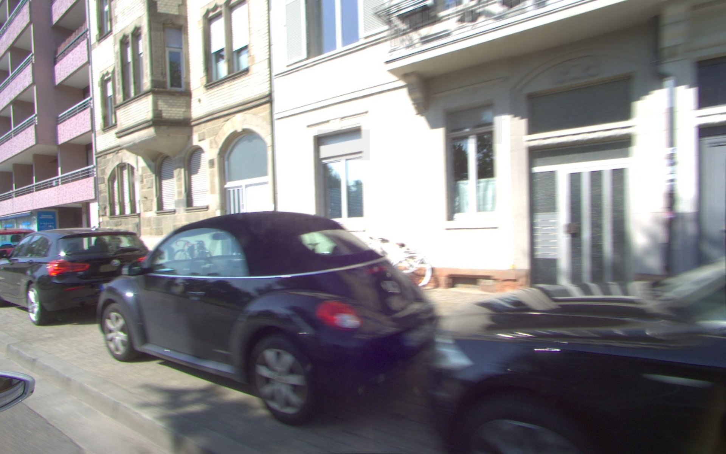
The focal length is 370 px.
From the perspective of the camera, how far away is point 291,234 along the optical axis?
10.2ft

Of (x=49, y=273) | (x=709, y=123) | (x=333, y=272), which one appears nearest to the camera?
(x=333, y=272)

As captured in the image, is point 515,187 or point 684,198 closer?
point 684,198

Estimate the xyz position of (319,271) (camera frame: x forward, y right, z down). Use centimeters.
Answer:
(283, -33, 28)

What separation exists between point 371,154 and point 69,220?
22.8m

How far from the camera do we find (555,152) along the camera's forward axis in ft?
20.5

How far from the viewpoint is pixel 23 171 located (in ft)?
78.2

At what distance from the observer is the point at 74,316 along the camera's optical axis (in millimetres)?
6251

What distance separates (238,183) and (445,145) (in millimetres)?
6236

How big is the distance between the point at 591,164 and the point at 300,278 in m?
5.39

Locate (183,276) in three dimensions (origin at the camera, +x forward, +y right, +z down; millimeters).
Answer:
(3296, -1600, 363)

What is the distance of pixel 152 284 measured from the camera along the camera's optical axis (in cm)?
350

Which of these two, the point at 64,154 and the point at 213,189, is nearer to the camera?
the point at 213,189

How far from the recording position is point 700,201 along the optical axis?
5219 mm

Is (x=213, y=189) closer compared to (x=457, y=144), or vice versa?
(x=457, y=144)

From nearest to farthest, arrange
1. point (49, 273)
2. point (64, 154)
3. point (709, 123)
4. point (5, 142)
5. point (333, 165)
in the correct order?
point (709, 123), point (49, 273), point (333, 165), point (64, 154), point (5, 142)

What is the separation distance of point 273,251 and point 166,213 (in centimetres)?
1120

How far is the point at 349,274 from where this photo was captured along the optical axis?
280cm

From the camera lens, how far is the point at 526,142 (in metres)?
6.31

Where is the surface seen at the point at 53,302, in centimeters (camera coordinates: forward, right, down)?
(546, -456, 97)

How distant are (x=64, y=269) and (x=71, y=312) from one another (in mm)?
1531

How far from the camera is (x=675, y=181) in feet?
16.8

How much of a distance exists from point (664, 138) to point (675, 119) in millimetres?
267
